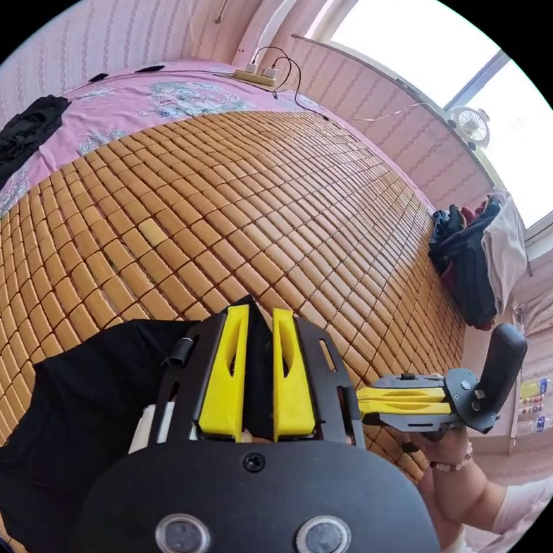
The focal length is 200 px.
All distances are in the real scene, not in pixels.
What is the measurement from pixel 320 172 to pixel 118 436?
50.5 cm

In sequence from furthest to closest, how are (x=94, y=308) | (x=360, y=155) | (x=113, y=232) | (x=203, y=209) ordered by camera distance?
(x=360, y=155) → (x=203, y=209) → (x=113, y=232) → (x=94, y=308)

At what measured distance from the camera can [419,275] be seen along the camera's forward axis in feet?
1.242

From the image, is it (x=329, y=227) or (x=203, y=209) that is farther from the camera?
(x=329, y=227)

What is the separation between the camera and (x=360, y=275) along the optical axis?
0.290 meters

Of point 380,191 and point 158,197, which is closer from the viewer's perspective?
point 158,197

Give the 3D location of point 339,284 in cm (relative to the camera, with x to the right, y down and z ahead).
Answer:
(8.5, 1.0, 26.2)

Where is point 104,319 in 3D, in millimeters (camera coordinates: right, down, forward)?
(-158, 33, 137)

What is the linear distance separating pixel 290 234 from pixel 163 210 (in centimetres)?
16.6

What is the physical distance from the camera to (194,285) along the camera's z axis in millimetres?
187

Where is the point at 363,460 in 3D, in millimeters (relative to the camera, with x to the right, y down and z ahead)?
(27, 52, 38)

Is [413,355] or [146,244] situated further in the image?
[413,355]

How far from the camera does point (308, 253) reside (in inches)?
10.43

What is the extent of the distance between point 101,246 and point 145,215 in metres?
0.063

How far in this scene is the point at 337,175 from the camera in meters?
0.415

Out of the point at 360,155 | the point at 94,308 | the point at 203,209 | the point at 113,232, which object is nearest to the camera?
the point at 94,308

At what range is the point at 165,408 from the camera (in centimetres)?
5.4

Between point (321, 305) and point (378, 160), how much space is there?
28.15 inches

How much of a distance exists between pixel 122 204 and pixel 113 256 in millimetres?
78

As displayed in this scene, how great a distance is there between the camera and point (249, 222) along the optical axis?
25.0 centimetres

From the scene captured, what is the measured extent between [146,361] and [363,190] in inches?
20.29

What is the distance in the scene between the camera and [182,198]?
228 mm

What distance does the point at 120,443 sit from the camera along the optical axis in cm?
9.2
